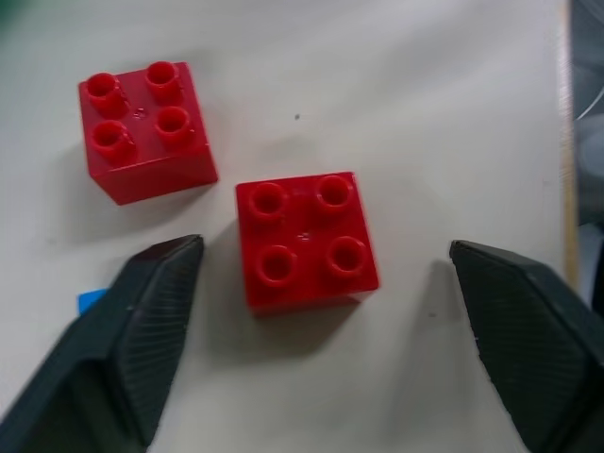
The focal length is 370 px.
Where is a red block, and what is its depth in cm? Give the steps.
Position in the image: (147, 146)
Edges: (129, 73), (158, 195)
Span in the image = √((158 − 129)² + (195 − 73)²) = 125 px
Physical span ≈ 3.5 cm
Depth = focal length × physical span ÷ span in the image = 370 × 3.5 ÷ 125 = 10.4 cm
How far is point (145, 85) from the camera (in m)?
0.102
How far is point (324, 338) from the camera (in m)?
0.097
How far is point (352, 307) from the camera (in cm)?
10.0
